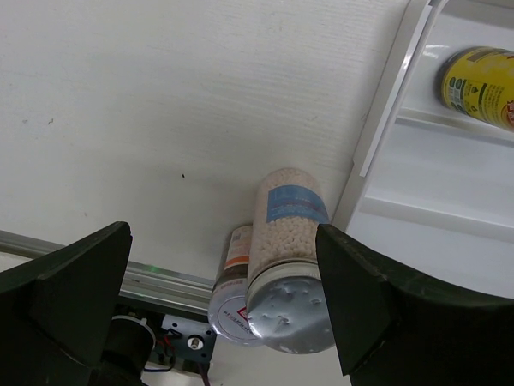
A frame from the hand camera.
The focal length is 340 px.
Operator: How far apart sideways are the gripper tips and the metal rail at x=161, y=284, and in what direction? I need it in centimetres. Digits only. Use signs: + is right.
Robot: -7.7
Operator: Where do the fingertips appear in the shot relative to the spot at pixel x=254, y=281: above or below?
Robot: Above
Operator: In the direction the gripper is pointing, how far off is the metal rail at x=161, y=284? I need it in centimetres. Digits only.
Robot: 7.9
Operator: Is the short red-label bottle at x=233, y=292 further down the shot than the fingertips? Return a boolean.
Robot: True
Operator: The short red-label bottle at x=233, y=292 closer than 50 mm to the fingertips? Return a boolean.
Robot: False
